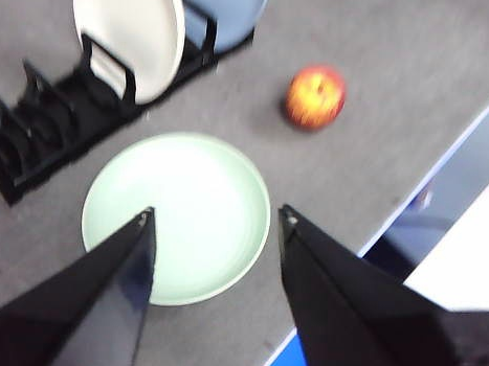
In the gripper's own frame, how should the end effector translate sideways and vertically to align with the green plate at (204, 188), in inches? The gripper should go 0.6 inches left and 7.4 inches down.
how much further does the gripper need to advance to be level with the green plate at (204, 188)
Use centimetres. I'd say 37.4 centimetres.
